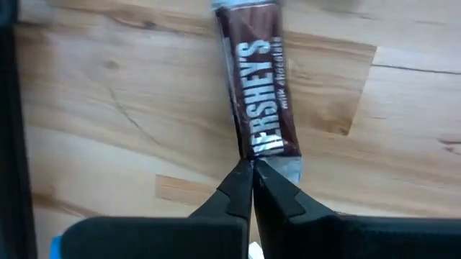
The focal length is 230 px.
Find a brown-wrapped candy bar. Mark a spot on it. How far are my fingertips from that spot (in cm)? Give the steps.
Where the fingertips would meet: at (253, 172), depth ≈ 11.0 cm
Brown-wrapped candy bar: at (248, 18), depth ≈ 10.0 cm
Forward = object depth − fingertip depth = 10.0 − 11.0 = -1.0 cm
Right of the fingertips ≈ -0.3 cm
Down from the fingertips ≈ -6.8 cm
Straight-line distance = √(forward² + right² + down²) = √((-1.0)² + (-0.3)² + (-6.8)²) = 6.9 cm
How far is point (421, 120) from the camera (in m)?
0.11
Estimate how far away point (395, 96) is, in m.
0.11
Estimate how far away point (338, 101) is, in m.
0.11
